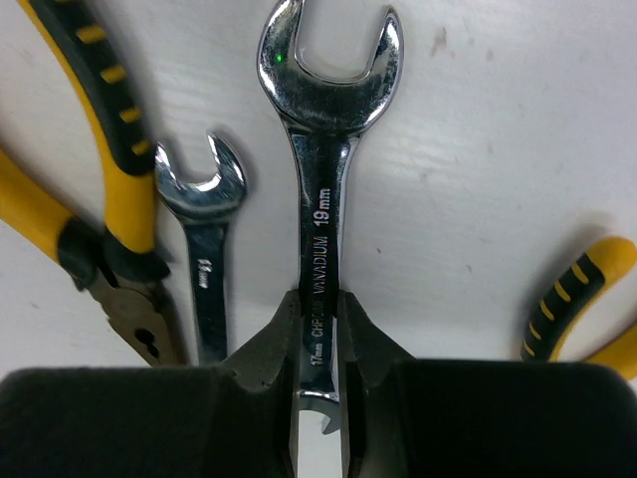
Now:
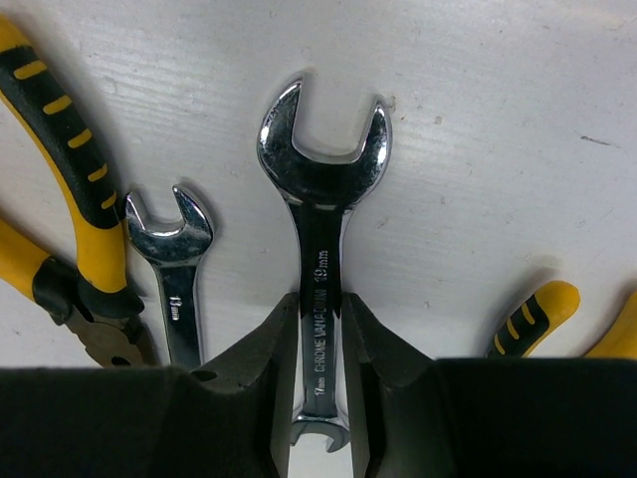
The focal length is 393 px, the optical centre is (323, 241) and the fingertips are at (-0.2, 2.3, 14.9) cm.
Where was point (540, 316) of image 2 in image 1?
[595, 273]
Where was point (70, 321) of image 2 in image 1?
[93, 286]
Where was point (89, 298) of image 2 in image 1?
[114, 259]
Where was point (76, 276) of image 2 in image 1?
[101, 237]
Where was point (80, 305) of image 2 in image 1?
[104, 267]
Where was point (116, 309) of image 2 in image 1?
[143, 272]
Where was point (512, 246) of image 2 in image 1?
[560, 200]
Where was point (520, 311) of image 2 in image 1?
[570, 271]
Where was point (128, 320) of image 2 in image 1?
[154, 286]
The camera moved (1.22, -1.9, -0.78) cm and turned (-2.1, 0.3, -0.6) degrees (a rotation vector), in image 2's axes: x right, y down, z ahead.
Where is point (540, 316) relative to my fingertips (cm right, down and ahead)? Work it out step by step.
Same point in image 1: (595, 273)
Lens distortion: small
Without the rotation = (595, 273) rotated by (2.1, -0.3, 0.6) degrees = (591, 261)
Parallax in y = 261 - 316 = -55 px
Pixels from centre = 261 - 241 = 20 px
Depth = (focal length · move down - pixels from centre · move ahead) / parallax = (393 · (-1.9) - 20 · (-0.78)) / (-55) = (-746.7 - (-15.6)) / (-55) = -731.1 / (-55) = 13.3 cm
Right of the camera ≈ 7.5 cm
Down from the camera ≈ 2.5 cm
Offset = (right, down, depth) - fingertips = (7.5, 2.5, 13.3) - (-0.2, 2.3, 14.9) = (7.7, 0.2, -1.6) cm
Between the fingers? no
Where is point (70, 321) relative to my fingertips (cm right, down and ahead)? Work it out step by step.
Same point in image 1: (93, 286)
Lens distortion: small
Without the rotation = (93, 286) rotated by (2.1, -0.3, 0.6) degrees = (91, 269)
Parallax in y = 269 - 321 = -52 px
Pixels from centre = 269 - 241 = 28 px
Depth = (focal length · move down - pixels from centre · move ahead) / parallax = (393 · (-1.9) - 28 · (-0.78)) / (-52) = (-746.7 - (-21.84)) / (-52) = -724.86 / (-52) = 13.9 cm
Right of the camera ≈ -9.1 cm
Down from the camera ≈ 2.8 cm
Offset = (right, down, depth) - fingertips = (-9.1, 2.8, 13.9) - (-0.2, 2.3, 14.9) = (-8.9, 0.5, -1.0) cm
Between the fingers? no
